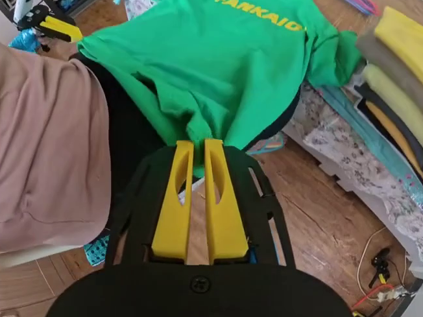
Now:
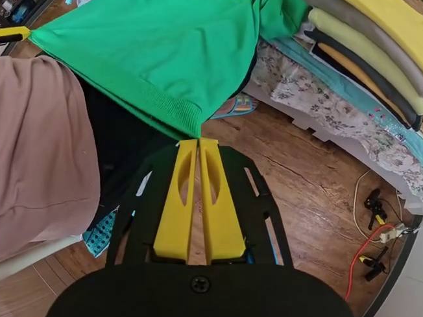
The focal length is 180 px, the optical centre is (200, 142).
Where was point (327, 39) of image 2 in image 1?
[377, 99]
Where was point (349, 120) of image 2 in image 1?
[378, 180]
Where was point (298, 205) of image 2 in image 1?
[306, 251]
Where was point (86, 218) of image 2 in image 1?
[90, 236]
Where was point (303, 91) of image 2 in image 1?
[338, 142]
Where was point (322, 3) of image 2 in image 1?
[380, 61]
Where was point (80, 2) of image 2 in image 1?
[128, 4]
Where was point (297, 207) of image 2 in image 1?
[304, 253]
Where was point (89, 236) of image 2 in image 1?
[90, 247]
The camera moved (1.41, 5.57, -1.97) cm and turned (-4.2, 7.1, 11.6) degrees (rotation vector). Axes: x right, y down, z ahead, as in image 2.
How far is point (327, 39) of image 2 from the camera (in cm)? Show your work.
Same point in image 1: (377, 99)
Lens distortion: too large to triangulate
Depth by eye ≈ 30.5 cm
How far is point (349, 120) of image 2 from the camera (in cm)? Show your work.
Same point in image 1: (378, 180)
Lens distortion: too large to triangulate
Depth by eye ≈ 50.1 cm
